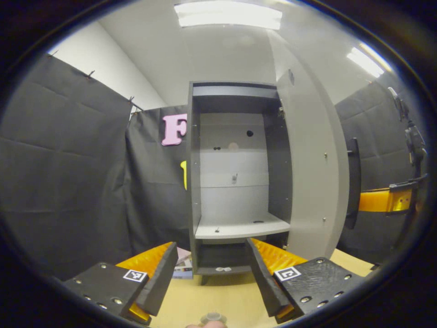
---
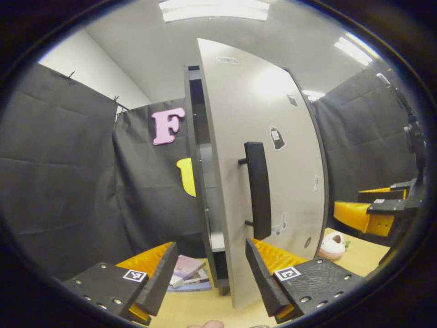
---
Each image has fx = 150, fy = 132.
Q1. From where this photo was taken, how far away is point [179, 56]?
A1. 1472 millimeters

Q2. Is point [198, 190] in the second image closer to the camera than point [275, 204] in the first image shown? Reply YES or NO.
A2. YES

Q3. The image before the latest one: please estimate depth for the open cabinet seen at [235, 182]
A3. 756 millimeters

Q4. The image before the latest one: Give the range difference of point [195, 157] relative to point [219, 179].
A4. -180 millimeters

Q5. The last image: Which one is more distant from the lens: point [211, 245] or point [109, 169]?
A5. point [109, 169]

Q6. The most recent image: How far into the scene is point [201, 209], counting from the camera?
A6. 337 millimeters

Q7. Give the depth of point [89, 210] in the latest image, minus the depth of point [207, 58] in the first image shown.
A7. -1017 millimeters

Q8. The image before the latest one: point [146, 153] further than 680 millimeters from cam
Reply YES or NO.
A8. YES

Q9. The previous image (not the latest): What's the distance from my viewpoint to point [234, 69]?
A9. 1865 millimeters

